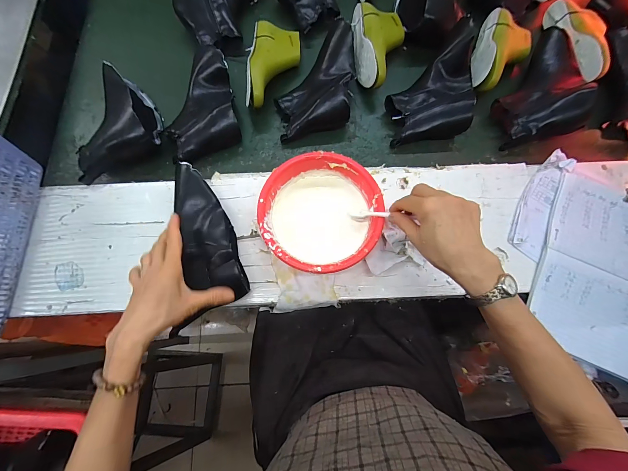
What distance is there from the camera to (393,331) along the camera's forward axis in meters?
0.493

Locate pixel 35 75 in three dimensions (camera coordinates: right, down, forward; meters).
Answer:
(-0.887, -0.509, 0.857)

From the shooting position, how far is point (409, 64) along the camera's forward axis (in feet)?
1.991

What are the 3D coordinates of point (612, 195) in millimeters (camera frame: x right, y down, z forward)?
(545, -73, 491)

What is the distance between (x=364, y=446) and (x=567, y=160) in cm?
59.8

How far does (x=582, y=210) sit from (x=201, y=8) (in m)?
0.880

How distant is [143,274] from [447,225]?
1.317 feet

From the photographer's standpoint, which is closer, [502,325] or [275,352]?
[502,325]

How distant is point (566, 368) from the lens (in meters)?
0.285

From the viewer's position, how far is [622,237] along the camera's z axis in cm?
47.1

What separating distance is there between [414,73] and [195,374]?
50.66 inches

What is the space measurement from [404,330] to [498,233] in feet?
0.800

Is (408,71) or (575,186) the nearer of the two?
(575,186)

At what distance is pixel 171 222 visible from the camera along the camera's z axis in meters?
0.393

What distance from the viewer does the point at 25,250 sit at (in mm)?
469

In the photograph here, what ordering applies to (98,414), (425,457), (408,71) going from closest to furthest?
(425,457), (98,414), (408,71)

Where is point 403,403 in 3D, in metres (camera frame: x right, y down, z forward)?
(0.100, 0.187, 0.300)

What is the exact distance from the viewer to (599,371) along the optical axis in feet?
1.407

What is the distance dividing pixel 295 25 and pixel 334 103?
28.4 centimetres

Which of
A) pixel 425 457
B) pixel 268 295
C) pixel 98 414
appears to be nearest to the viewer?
pixel 425 457

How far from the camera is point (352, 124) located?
579 mm

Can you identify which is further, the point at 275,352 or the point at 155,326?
the point at 275,352

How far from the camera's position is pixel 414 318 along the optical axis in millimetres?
508
